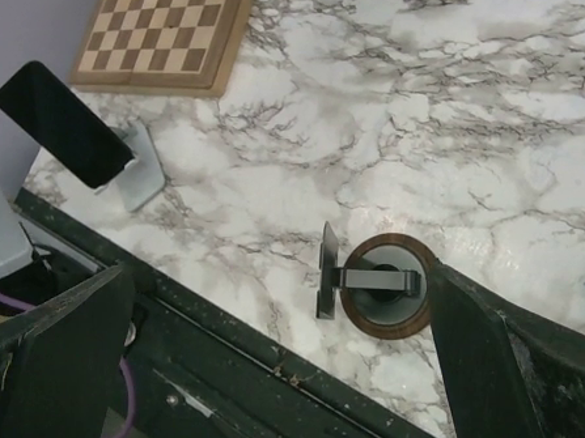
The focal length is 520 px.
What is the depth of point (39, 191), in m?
0.746
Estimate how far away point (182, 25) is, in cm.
65.3
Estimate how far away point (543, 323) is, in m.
0.097
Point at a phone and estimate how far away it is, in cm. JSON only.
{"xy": [38, 102], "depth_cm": 54.4}
